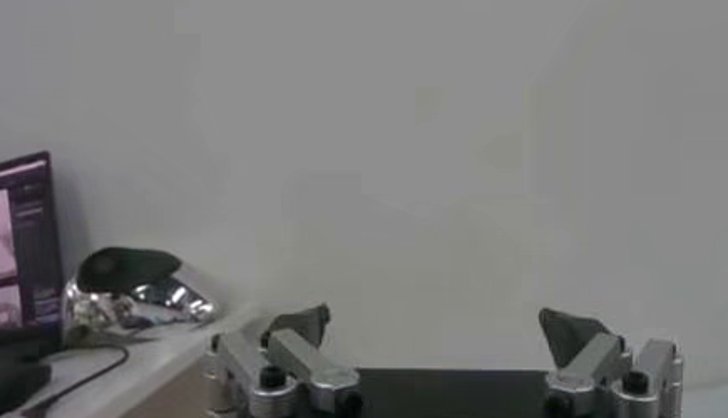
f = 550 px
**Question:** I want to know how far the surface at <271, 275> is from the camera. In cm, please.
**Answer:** 77.7 cm

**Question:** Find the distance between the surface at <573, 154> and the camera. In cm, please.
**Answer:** 65.7 cm

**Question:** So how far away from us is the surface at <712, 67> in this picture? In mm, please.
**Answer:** 607 mm

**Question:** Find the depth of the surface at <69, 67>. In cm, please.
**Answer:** 84.3 cm

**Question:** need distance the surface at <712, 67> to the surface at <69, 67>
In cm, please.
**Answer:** 87.4 cm

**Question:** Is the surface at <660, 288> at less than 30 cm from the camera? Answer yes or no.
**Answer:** no

